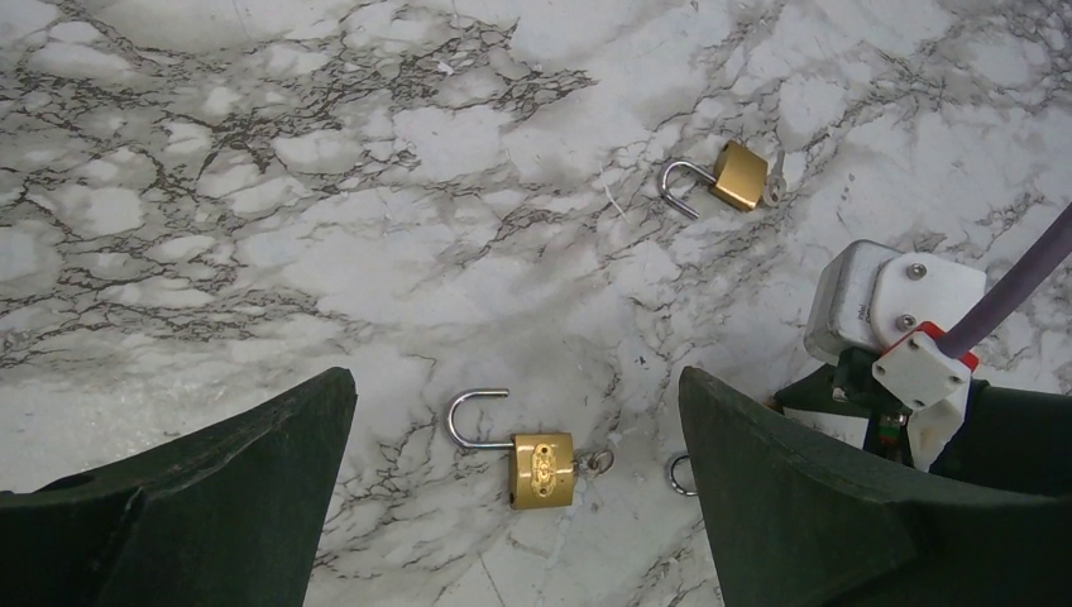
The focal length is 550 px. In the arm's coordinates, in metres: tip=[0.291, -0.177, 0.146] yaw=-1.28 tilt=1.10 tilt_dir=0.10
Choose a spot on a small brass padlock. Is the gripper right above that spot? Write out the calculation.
Small brass padlock: pixel (541, 452)
Where the gripper would land: (431, 396)
Offset right in the image ≈ 0.054 m
Offset up in the image ≈ -0.028 m
Image right, in the arm's axes = (cos(yaw), sin(yaw)) = (cos(-1.28), sin(-1.28)) = (0.287, -0.958)
Image up, in the arm's axes = (-sin(yaw), cos(yaw)) = (0.958, 0.287)
Move = offset right · image right + offset up · image up = 0.054 · (0.287, -0.958) + (-0.028) · (0.958, 0.287) = (-0.011, -0.060) m
New position = tip + move = (0.291, -0.177) + (-0.011, -0.060) = (0.280, -0.237) m
Length of the move = √((-0.011)² + (-0.060)²) = 0.061 m
Lined up (within 0.02 m)? 0.061 ≥ 0.02, so no
